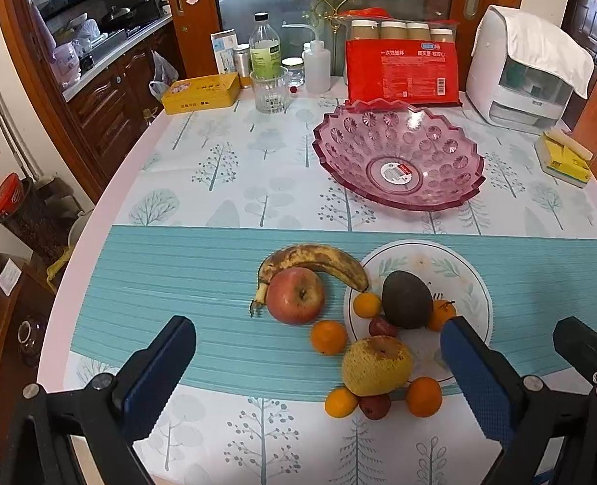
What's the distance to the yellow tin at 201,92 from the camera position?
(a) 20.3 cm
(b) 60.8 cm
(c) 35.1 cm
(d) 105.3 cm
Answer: (b)
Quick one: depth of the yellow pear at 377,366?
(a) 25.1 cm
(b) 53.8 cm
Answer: (a)
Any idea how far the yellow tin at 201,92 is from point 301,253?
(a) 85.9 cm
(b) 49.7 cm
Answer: (b)
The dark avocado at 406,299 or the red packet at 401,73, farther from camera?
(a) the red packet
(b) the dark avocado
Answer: (a)
